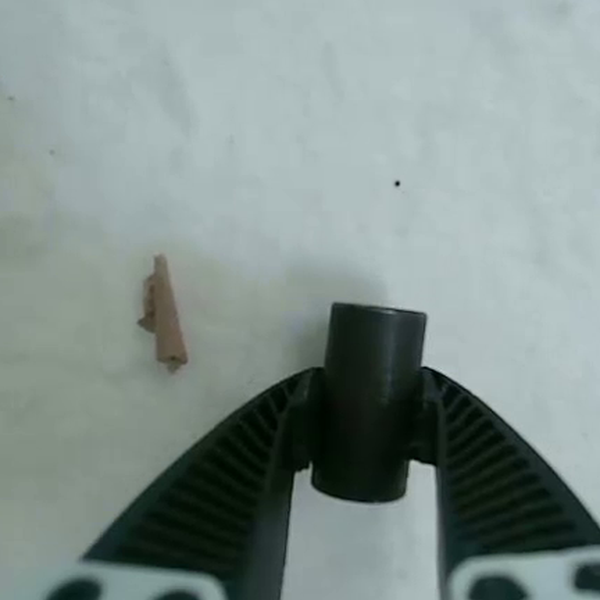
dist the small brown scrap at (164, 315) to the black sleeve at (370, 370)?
4.2 centimeters
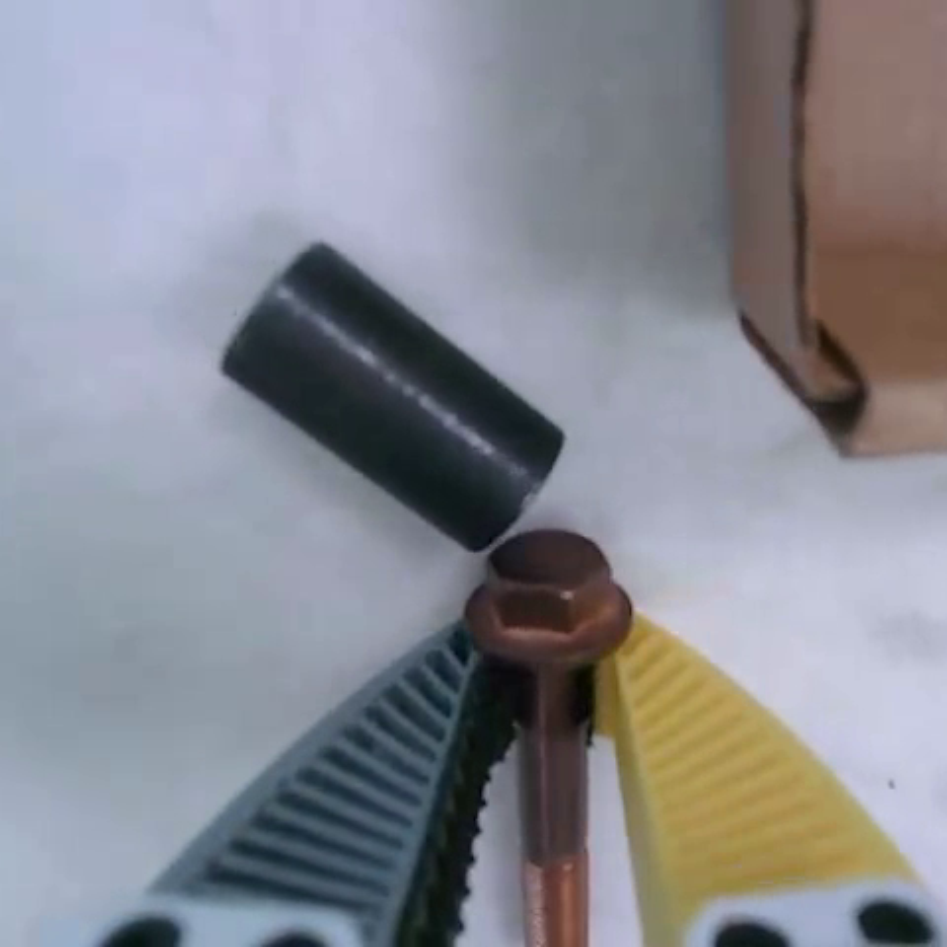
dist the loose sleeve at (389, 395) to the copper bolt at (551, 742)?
5.0 centimeters
